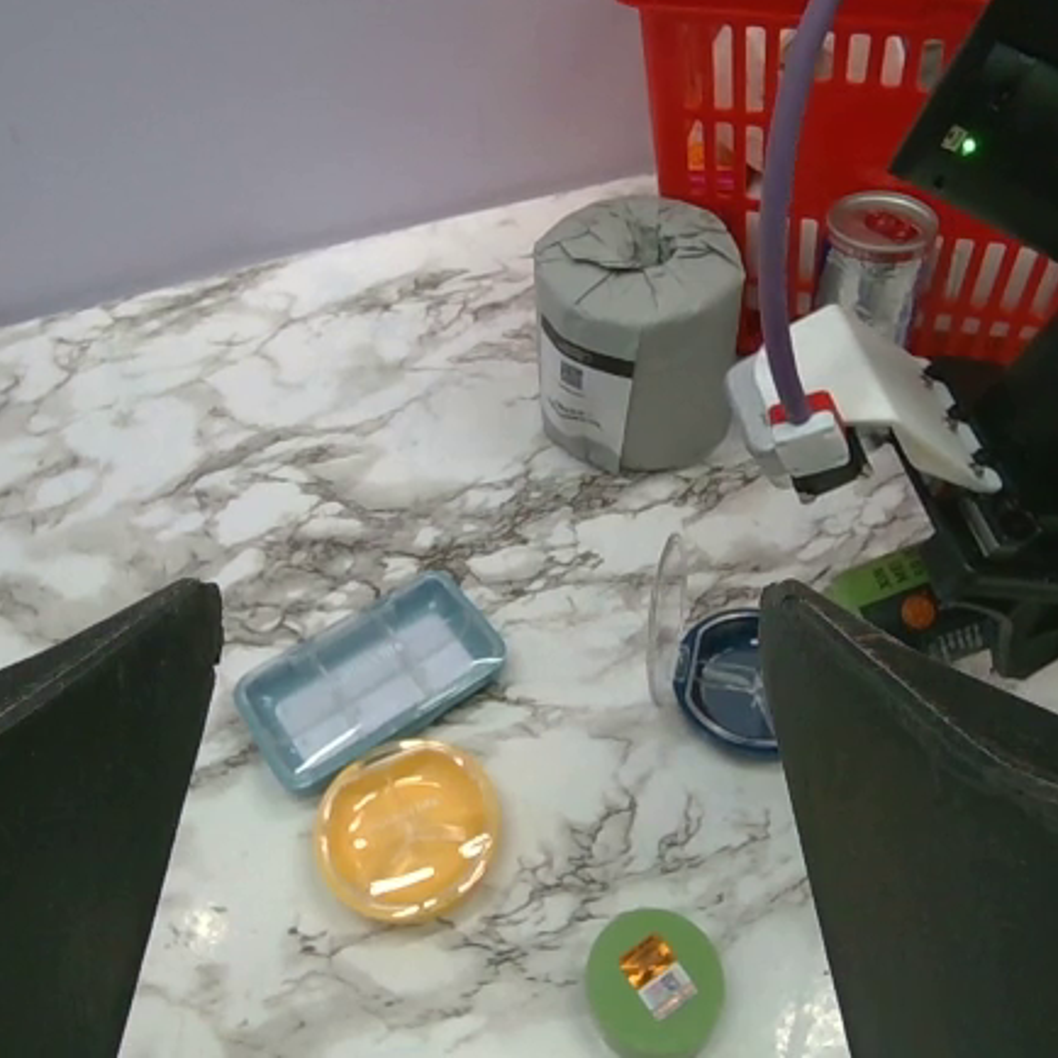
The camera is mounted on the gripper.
### Give me a length estimate for the blue dish at column 362, row 686.
11.5 cm.

### Using depth, how far is the blue dish at column 362, row 686 from the orange container at column 720, row 3?
34.7 cm.

